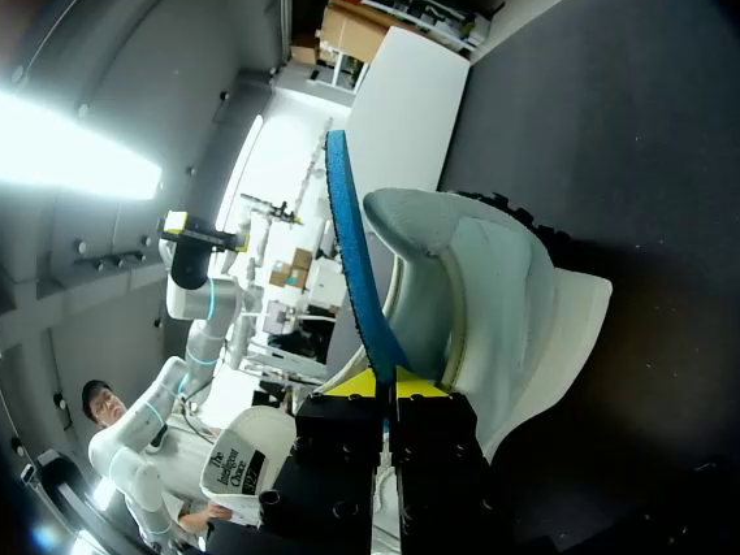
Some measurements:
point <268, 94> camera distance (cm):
399.1
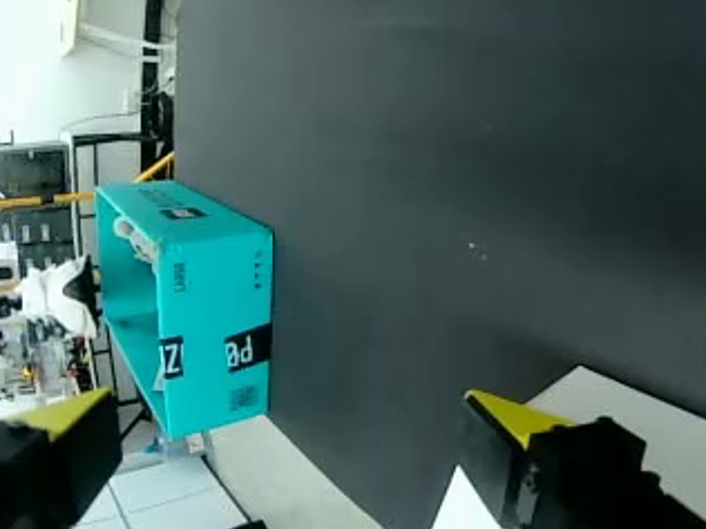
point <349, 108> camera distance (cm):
44.8
